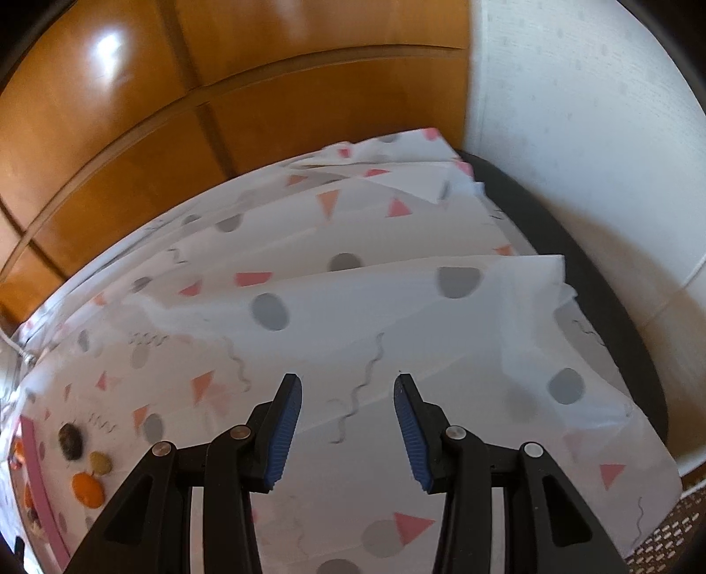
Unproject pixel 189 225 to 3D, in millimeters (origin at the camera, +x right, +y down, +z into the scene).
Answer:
(-210, -109, 306)

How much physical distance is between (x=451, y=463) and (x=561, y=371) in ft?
0.453

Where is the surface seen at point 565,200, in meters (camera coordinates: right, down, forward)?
(0.293, -0.144, 0.255)

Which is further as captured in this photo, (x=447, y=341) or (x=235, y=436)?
(x=447, y=341)

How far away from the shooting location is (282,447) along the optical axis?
81 millimetres

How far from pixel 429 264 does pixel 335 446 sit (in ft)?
0.458

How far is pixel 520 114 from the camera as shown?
0.255 metres

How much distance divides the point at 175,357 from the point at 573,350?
0.372 meters

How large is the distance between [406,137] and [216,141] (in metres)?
0.239

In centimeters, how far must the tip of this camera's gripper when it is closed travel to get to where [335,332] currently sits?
7.1

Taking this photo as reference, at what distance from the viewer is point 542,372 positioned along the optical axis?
0.485 ft

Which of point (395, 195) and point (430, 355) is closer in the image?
point (430, 355)

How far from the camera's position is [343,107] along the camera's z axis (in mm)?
295

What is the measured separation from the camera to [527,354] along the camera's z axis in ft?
0.501

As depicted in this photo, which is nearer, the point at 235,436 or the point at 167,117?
the point at 235,436

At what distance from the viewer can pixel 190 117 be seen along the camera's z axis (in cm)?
23.3

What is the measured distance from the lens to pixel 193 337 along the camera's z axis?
231 millimetres

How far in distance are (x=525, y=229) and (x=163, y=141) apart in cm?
46.1

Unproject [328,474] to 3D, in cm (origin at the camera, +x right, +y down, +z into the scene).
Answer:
(-1.3, 11.3, 16.0)

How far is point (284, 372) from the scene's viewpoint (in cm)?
20.2

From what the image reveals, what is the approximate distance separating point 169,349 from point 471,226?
33.7 centimetres

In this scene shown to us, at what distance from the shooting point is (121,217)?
28.8 cm

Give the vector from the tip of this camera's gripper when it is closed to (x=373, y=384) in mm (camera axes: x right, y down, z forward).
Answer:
(17, 18, 58)

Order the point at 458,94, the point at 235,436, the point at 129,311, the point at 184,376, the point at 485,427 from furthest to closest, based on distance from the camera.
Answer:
the point at 458,94
the point at 129,311
the point at 184,376
the point at 485,427
the point at 235,436

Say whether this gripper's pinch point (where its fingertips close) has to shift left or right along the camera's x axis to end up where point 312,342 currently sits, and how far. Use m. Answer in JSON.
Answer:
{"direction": "left", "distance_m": 0.027}

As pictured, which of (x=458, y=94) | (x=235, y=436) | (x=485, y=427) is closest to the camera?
(x=235, y=436)

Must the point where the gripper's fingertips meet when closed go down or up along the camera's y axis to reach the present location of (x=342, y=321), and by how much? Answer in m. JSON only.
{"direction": "up", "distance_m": 0.027}
